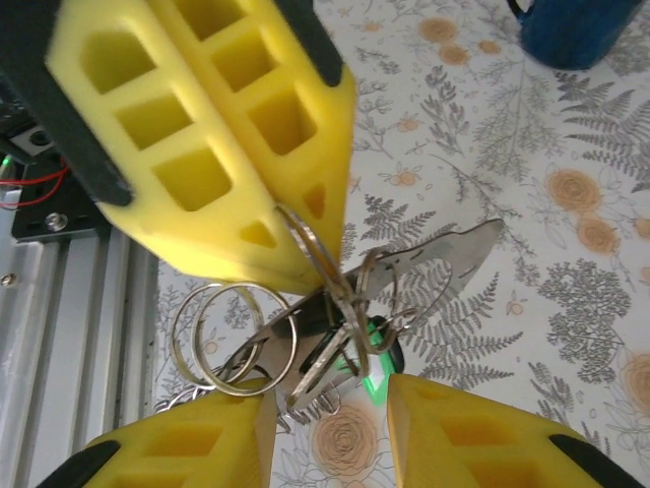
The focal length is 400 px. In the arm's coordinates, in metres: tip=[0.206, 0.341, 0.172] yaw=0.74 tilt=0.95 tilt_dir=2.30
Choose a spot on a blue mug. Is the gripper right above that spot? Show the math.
Blue mug: at (567, 35)
Spot straight below the gripper: (330, 438)
Error right in the picture: about 0.212 m
Error up in the picture: about 0.308 m
Picture right, in the arm's axes = (cos(yaw), sin(yaw)) = (cos(0.74), sin(0.74)) = (0.738, 0.674)
Picture up, in the arm's axes = (-sin(yaw), cos(yaw)) = (-0.674, 0.738)
Move = error right * picture right + error up * picture up = 0.212 * (0.738, 0.674) + 0.308 * (-0.674, 0.738) = (-0.051, 0.370) m
New position = tip + move = (0.206, 0.341) + (-0.051, 0.370) = (0.155, 0.711) m
Length of the move = sqrt((-0.051)^2 + 0.370^2) = 0.373 m
Lined up (within 0.02 m)? 0.373 >= 0.02, so no
